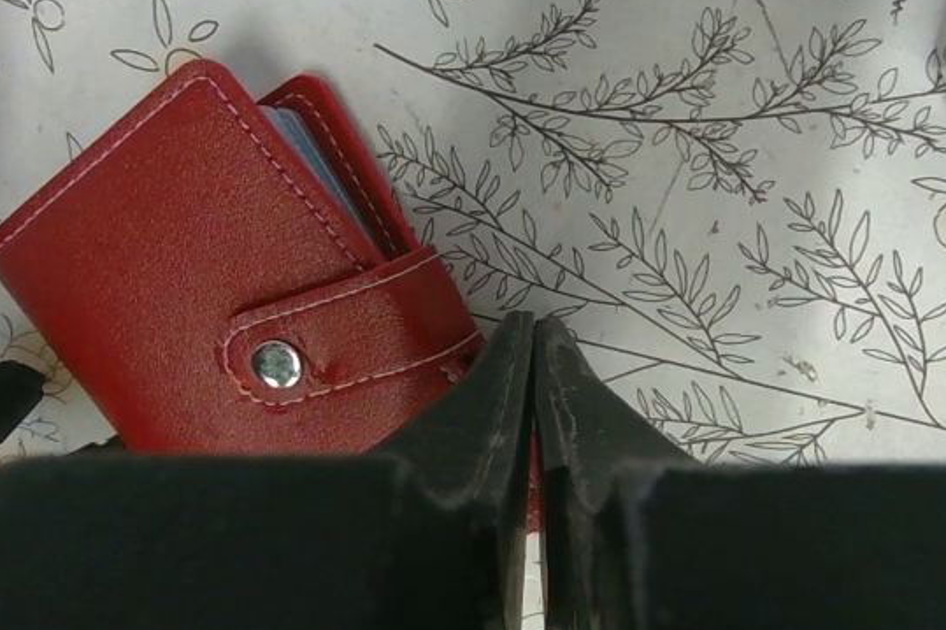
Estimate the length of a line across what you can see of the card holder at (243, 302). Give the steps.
Physical size ≈ 7.3 cm
Edges: (94, 400), (379, 177)
Apparent size = √((379 - 94)² + (400 - 177)²) = 362 px
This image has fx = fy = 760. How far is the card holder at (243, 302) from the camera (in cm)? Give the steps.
Depth = focal length × physical size / apparent size = 760 × 7.3 / 362 = 15.3 cm
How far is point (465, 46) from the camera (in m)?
0.14
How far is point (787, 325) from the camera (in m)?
0.14
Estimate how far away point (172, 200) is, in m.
0.14
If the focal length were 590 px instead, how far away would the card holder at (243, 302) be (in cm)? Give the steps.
Depth = focal length × physical size / apparent size = 590 × 7.3 / 362 = 11.9 cm
